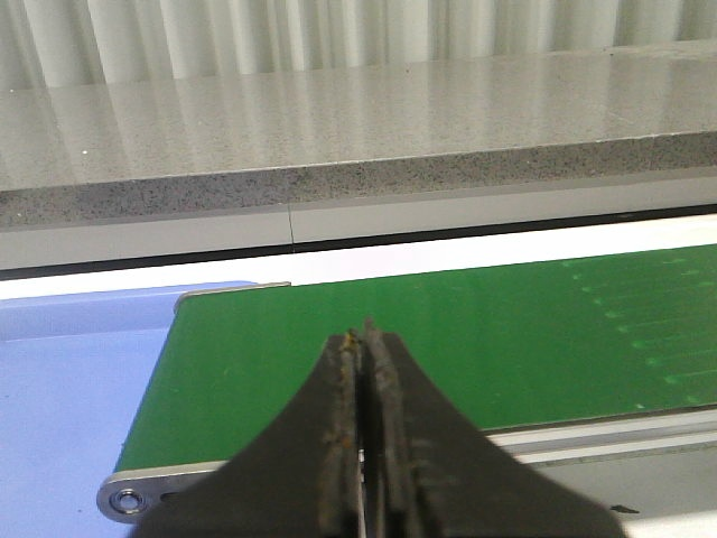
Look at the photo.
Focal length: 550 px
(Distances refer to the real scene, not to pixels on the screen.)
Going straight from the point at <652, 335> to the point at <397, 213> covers twenty-eight centimetres.
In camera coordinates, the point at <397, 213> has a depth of fifty-five centimetres.
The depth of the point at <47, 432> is thirty-five centimetres.
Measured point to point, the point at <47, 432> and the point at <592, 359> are thirty-three centimetres apart.
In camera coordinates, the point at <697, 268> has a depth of thirty-seven centimetres.
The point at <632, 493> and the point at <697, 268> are sixteen centimetres apart.
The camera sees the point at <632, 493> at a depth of twenty-eight centimetres.
